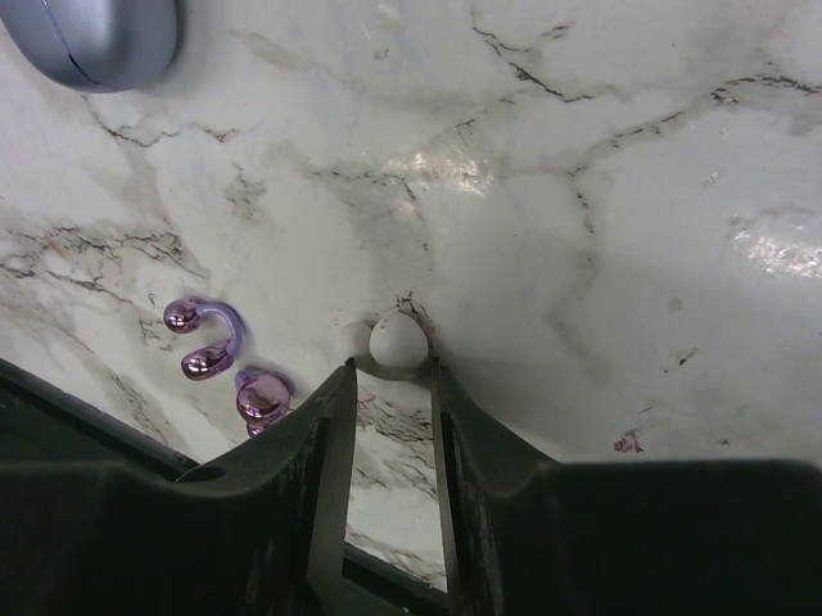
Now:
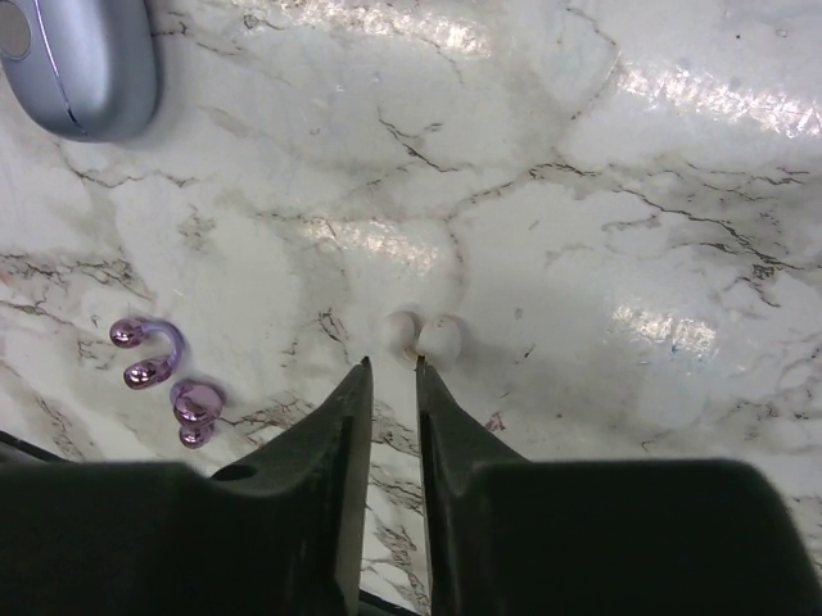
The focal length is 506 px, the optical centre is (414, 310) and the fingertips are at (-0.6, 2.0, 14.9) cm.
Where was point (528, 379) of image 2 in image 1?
[682, 392]
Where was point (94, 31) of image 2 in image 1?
out of view
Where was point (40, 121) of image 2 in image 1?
[46, 71]
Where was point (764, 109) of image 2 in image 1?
out of view
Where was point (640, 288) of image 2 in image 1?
out of view
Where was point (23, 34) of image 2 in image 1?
out of view
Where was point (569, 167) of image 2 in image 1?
[787, 80]
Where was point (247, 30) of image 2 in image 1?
out of view
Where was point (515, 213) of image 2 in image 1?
[683, 161]
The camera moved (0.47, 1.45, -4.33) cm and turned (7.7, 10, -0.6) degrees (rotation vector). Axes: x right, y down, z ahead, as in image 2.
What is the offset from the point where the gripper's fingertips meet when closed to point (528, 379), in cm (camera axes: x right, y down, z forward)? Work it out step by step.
Same point in image 1: (682, 392)
Lens distortion: small
Without the rotation = (682, 392) rotated by (-7.7, -10, 0.6) degrees = (582, 457)
Disparity in y = 457 - 379 = 78 px
Pixels from centre = 457 - 310 = 147 px
Depth = (focal length × move down - pixels from centre × move ahead) / disparity = (506 × 1.45 - 147 × (-4.33)) / 78 = (733.7 - (-636.51)) / 78 = 1370.21 / 78 = 17.6 cm
Right of the camera = (x - centre x) × depth / focal length = (528 - 414) × 17.6 / 506 = 4.0 cm
Down from the camera = (y - centre y) × depth / focal length = (379 - 310) × 17.6 / 506 = 2.4 cm
Offset = (right, down, depth) - fingertips = (4.0, 2.4, 17.6) - (-0.6, 2.0, 14.9) = (4.6, 0.4, 2.7) cm
Would closing now pinch that exact spot? no
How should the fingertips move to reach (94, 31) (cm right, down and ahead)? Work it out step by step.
Same point in image 1: out of view, so can't triangulate
Estimated depth ≈ 14.4 cm
Right of the camera ≈ -9.2 cm
Down from the camera ≈ -8.1 cm
Offset = (right, down, depth) - fingertips = (-9.2, -8.1, 14.4) - (-0.6, 2.0, 14.9) = (-8.6, -10.1, -0.5) cm
Would closing now pinch that exact spot? no
